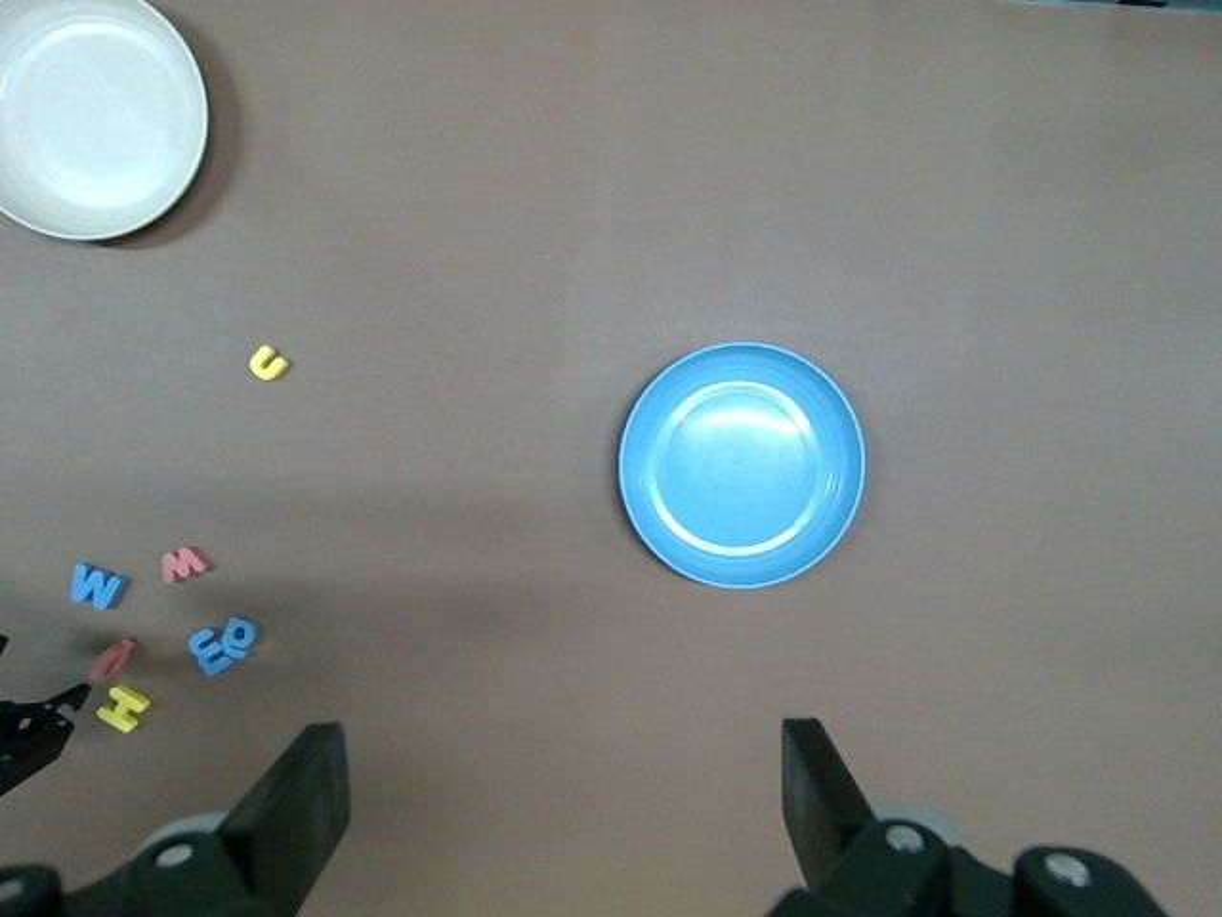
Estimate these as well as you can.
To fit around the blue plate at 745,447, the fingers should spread 7.8 inches.
